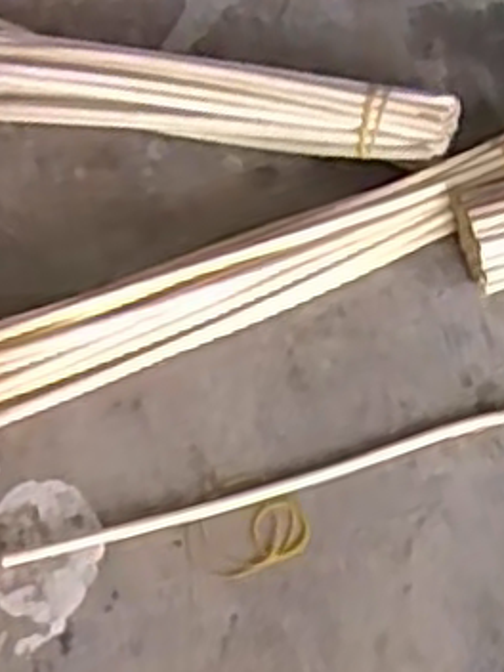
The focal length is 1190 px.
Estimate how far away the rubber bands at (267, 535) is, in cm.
60.8
